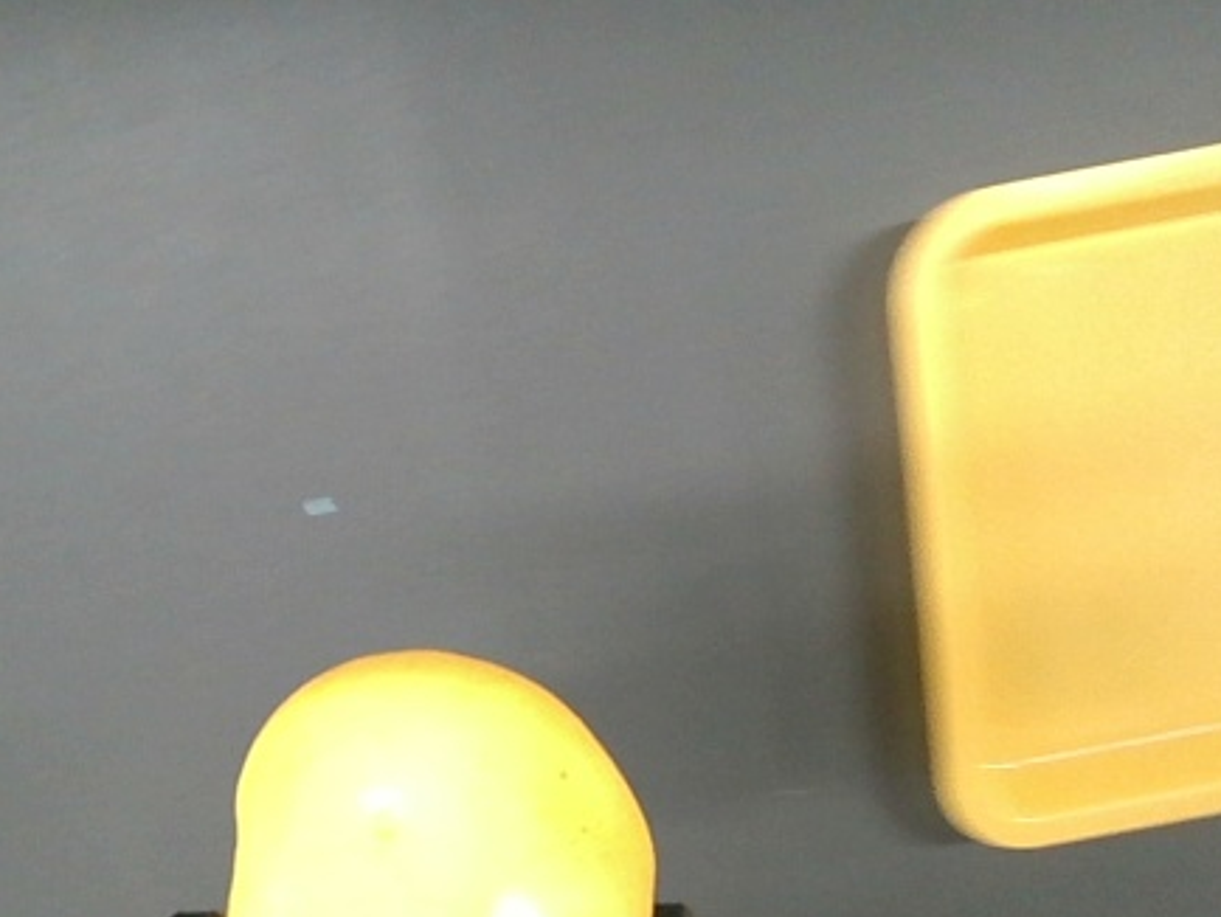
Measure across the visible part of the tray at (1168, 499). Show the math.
True size ≈ 26.1 cm
Opposite edges: (1133, 161), (1193, 817)
Apparent size = √((1193 - 1133)² + (817 - 161)²) = 659 px
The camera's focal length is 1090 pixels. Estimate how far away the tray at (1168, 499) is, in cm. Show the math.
Depth = focal length · true size / apparent size = 1090 · 26.1 / 659 = 43.2 cm
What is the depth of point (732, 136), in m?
0.409
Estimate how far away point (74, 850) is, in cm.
46.7
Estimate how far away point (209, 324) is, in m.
0.419
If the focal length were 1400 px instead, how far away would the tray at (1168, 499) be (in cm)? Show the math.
Depth = focal length · true size / apparent size = 1400 · 26.1 / 659 = 55.4 cm
